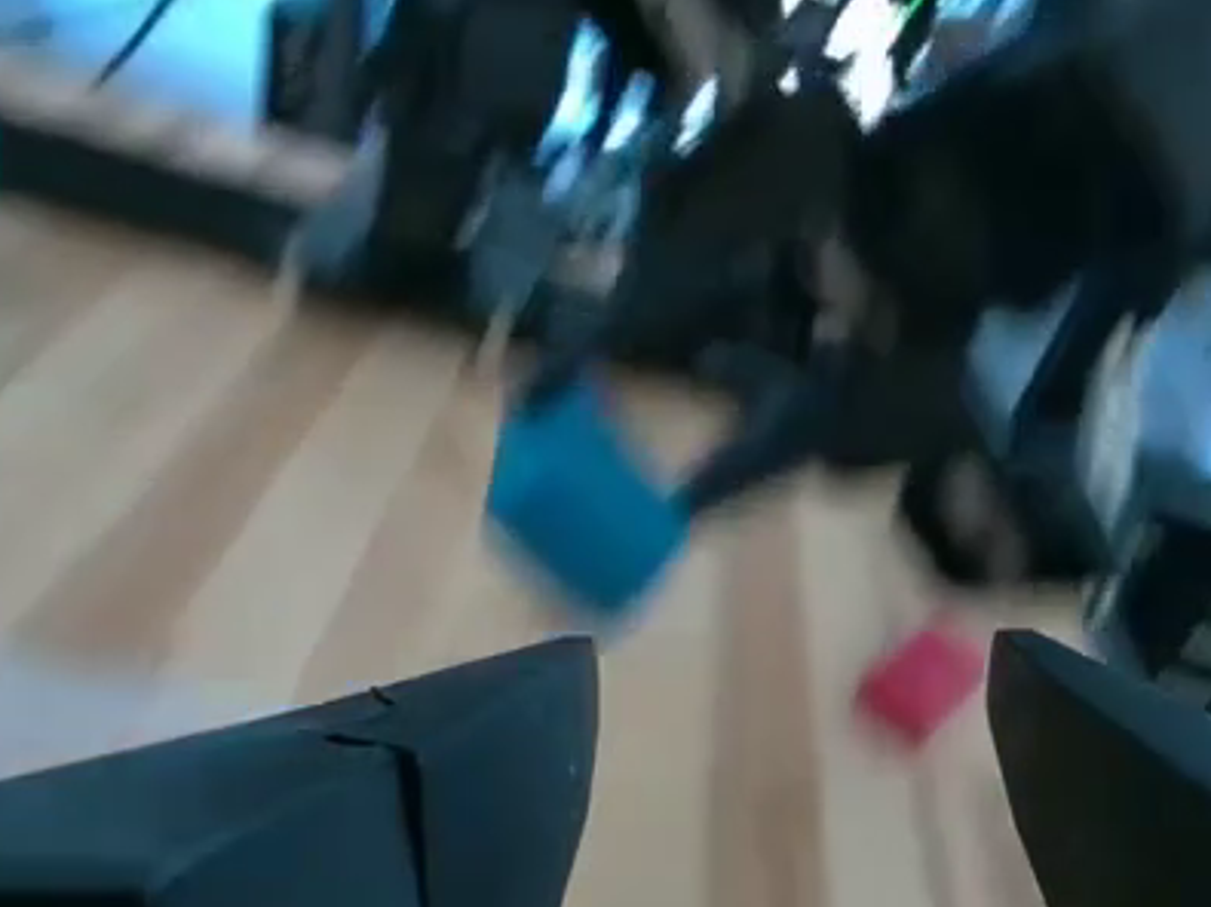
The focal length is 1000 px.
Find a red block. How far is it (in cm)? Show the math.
Pixel: (918, 681)
Opposite edges: (893, 653), (951, 712)
Size in the image = √((951 - 893)² + (712 - 653)²) = 83 px
Actual size ≈ 3.1 cm
Depth = focal length × actual size / size in the image = 1000 × 3.1 / 83 = 37.3 cm
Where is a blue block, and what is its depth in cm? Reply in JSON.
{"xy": [590, 497], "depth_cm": 15.9}
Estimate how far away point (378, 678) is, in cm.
32.4
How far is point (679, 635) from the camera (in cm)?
38.6
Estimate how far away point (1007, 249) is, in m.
0.210
